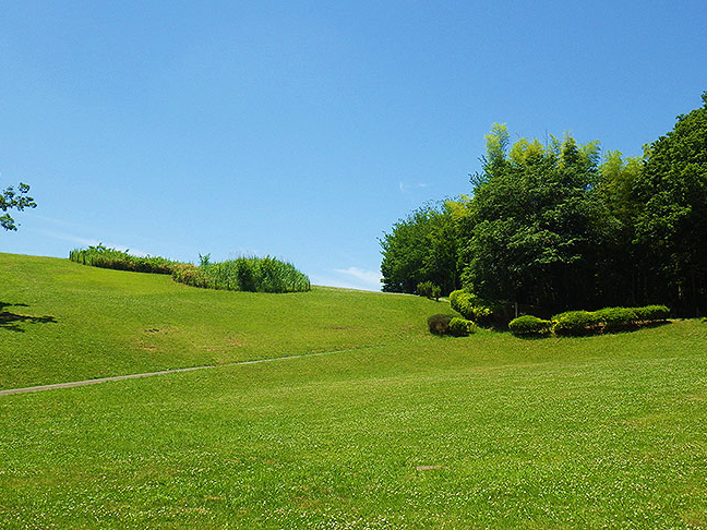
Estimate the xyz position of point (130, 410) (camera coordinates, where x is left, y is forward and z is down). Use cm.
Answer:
(731, 1638, 479)

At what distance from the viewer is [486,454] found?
963 cm

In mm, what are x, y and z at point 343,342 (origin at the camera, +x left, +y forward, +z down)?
(679, 33256, 5279)

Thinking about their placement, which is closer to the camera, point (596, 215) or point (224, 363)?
point (224, 363)

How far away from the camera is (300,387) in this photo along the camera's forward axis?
67.9 feet

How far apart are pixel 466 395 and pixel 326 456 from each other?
7587 millimetres

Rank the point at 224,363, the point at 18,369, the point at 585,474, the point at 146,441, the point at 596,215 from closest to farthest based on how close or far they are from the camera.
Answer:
the point at 585,474 < the point at 146,441 < the point at 18,369 < the point at 224,363 < the point at 596,215

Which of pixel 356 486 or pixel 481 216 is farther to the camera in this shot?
pixel 481 216

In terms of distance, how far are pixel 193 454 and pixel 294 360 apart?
16895 mm

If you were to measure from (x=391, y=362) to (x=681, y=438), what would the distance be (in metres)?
18.4

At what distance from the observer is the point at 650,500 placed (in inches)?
279

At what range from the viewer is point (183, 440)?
12.1 m

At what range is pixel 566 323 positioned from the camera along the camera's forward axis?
31.1 meters

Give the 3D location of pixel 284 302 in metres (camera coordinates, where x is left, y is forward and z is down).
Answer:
(6.04, 43.31, 3.31)

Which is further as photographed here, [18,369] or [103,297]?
[103,297]

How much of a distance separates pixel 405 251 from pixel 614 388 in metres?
56.7

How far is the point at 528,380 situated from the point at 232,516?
46.7ft

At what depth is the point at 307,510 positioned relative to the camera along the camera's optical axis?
745 centimetres

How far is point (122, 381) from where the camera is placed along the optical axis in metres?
22.1

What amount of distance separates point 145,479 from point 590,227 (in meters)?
33.8

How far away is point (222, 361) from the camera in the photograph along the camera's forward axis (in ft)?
91.0

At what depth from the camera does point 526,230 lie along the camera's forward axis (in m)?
34.4

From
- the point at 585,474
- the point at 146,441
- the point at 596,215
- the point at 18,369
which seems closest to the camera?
the point at 585,474
